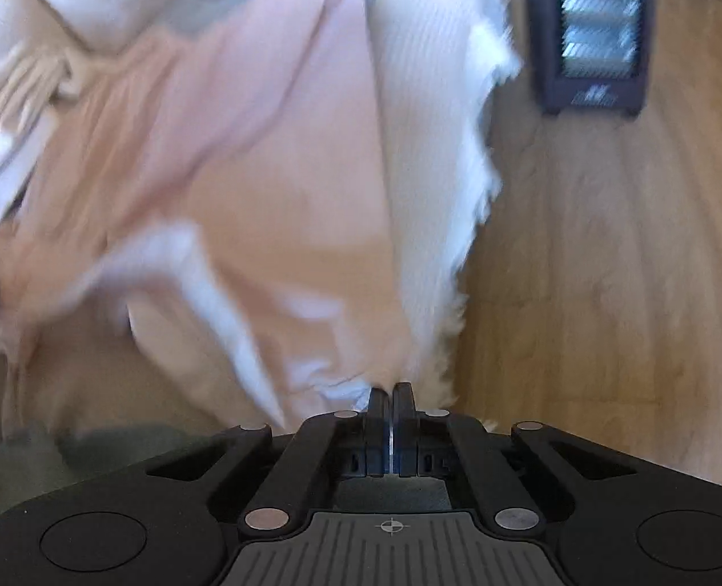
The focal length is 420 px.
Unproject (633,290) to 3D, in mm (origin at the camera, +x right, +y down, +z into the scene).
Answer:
(419, -2, 557)

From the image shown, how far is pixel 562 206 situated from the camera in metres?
0.681

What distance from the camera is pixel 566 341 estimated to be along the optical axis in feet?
1.809

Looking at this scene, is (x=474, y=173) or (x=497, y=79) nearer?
(x=474, y=173)

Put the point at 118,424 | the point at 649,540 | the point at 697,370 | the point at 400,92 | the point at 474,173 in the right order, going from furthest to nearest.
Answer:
the point at 697,370 > the point at 474,173 > the point at 400,92 > the point at 118,424 > the point at 649,540

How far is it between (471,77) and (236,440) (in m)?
0.435

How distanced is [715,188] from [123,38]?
121.9 centimetres

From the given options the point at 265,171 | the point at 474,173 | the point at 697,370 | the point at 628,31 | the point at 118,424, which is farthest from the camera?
the point at 628,31

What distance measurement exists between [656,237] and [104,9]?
3.657ft

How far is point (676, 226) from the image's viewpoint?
59.3 centimetres

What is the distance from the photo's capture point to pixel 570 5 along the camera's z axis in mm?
594

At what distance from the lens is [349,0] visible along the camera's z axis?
26.9cm

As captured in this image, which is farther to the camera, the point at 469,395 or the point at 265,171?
the point at 469,395

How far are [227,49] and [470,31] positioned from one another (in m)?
0.286

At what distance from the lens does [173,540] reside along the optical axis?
0.163ft

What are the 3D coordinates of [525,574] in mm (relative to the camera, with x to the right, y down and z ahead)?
(20, 37, 43)

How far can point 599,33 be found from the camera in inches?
24.40

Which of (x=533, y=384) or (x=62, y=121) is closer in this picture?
(x=62, y=121)

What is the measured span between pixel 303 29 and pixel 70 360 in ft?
0.955

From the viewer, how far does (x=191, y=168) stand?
0.289 metres

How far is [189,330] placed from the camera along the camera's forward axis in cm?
22.0

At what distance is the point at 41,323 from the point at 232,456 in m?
0.287

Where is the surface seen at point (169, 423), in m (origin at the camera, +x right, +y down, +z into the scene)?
(-0.103, 0.070, 0.203)
